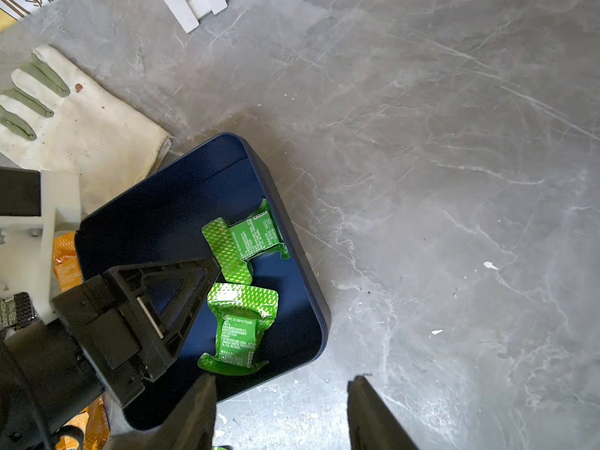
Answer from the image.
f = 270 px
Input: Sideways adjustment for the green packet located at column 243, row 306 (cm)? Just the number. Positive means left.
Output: 3.0
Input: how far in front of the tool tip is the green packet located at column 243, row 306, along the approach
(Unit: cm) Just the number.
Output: 13.9
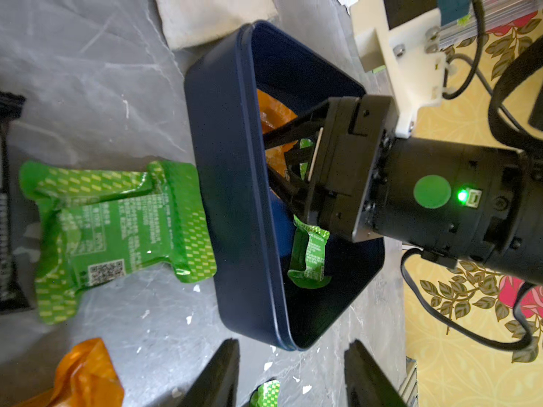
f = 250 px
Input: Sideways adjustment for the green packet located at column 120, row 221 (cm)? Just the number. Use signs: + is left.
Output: 7.9
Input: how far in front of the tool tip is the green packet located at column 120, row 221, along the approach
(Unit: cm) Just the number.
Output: 4.0
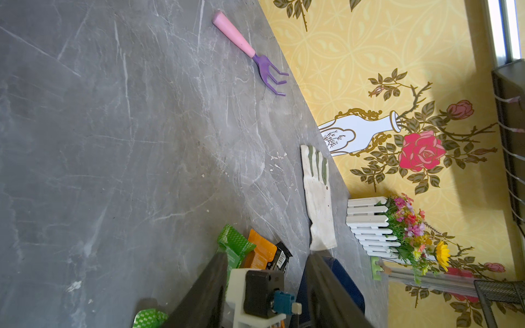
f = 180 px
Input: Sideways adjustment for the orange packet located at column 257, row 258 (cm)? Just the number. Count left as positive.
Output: 0.9
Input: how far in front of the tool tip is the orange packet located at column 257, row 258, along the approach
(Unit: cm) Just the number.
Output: 13.6
